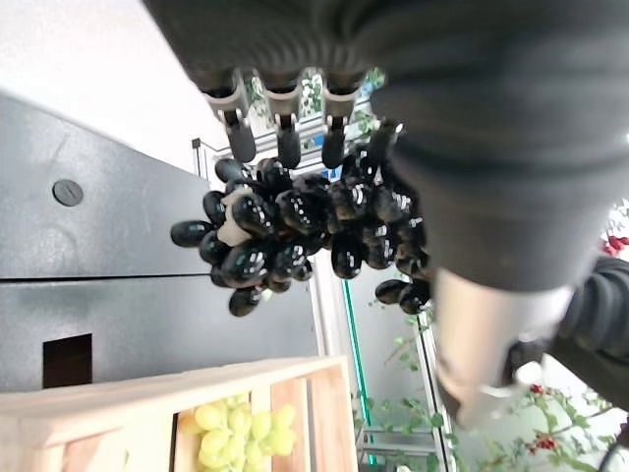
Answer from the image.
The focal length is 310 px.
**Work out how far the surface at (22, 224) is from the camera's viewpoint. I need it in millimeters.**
239 mm from the camera.

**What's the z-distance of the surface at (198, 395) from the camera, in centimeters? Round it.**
It's about 18 cm away.

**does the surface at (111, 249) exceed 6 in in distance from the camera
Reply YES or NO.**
YES.

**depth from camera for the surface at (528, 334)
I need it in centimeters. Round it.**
I'd say 8 cm.

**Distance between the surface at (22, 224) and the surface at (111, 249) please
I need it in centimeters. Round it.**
They're about 7 cm apart.

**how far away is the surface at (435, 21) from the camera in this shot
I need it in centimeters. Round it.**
Approximately 5 cm.

